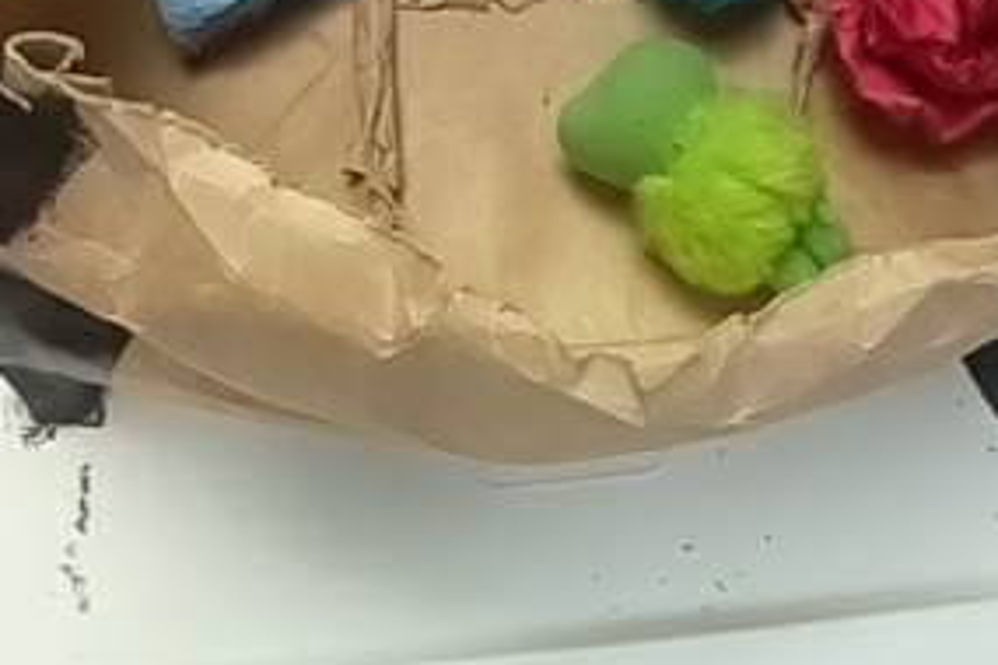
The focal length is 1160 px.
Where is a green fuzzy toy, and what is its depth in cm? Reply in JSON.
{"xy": [723, 173], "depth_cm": 25.4}
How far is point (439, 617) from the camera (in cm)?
27.7
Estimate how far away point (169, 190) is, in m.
0.166
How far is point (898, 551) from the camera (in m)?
0.276
